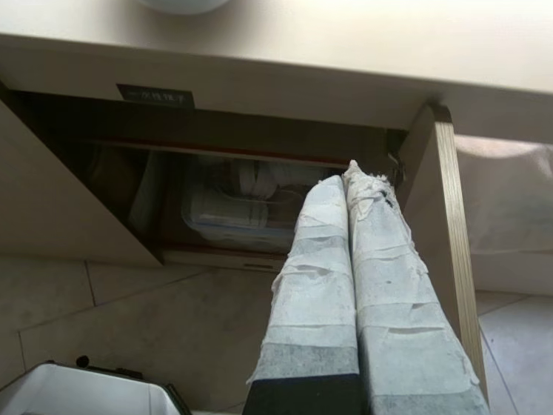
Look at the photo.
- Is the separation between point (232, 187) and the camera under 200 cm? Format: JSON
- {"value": true}
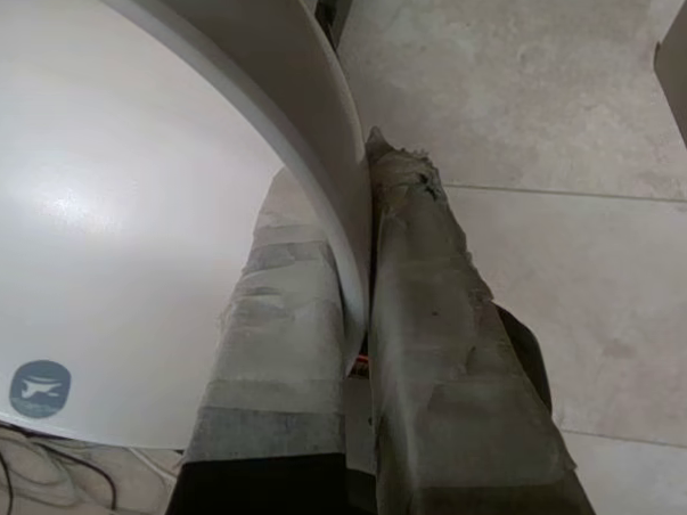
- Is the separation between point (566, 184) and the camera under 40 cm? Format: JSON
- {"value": false}
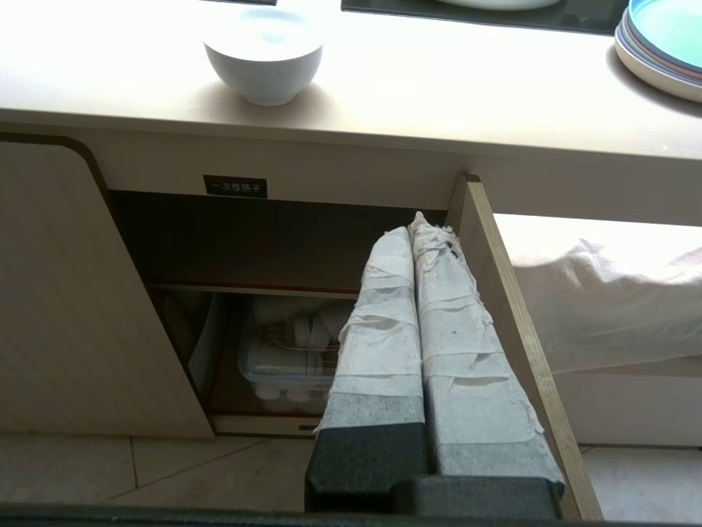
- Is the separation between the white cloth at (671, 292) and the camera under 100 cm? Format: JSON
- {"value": true}
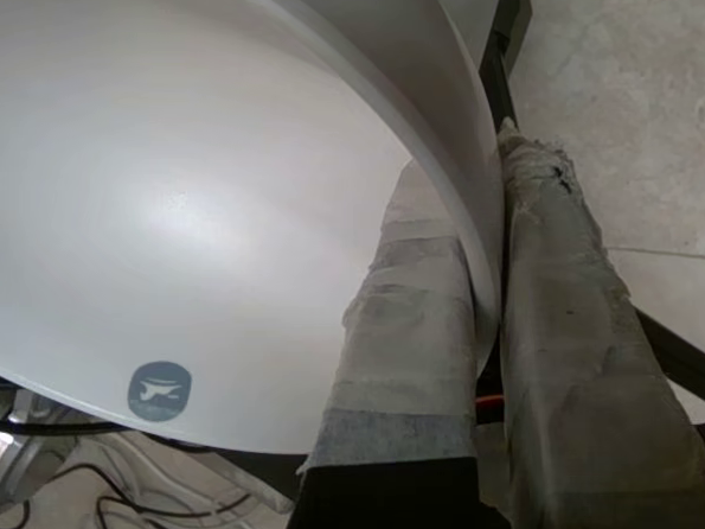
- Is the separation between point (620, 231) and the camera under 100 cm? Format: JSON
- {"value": true}
